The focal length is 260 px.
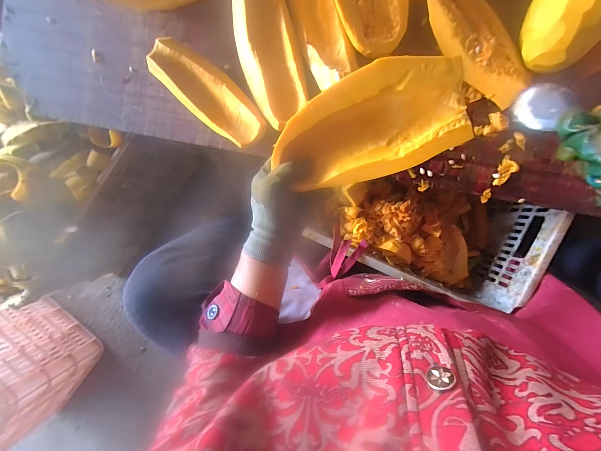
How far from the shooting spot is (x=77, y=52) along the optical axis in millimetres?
435

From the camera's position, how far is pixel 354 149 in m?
0.314

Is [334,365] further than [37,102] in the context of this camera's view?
No

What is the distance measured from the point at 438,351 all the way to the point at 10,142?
0.755 meters

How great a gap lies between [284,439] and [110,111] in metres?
0.530

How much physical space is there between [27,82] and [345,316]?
0.645 metres

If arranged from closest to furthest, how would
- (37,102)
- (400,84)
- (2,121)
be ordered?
(400,84) → (37,102) → (2,121)

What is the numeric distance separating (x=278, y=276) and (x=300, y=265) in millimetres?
146

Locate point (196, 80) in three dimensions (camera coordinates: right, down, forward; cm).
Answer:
(-16.3, -22.7, 40.9)

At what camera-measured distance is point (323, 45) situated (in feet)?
1.311

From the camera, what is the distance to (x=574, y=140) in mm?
242

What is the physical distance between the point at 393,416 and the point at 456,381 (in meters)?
0.045

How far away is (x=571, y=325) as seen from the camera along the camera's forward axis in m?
0.368

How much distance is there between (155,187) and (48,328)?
1.898 feet

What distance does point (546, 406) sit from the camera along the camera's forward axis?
0.142 metres

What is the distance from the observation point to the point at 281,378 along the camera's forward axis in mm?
193

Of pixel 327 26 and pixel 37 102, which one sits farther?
pixel 37 102

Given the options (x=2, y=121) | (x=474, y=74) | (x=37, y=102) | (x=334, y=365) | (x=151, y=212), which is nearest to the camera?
(x=334, y=365)

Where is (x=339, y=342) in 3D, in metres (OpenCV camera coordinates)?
(0.032, 0.096, 0.214)

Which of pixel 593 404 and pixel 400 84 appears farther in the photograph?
pixel 400 84

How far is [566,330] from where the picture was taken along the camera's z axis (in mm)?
367

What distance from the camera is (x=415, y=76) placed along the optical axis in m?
0.274

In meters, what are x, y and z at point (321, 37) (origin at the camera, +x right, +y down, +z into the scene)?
(0.033, -0.288, 0.399)
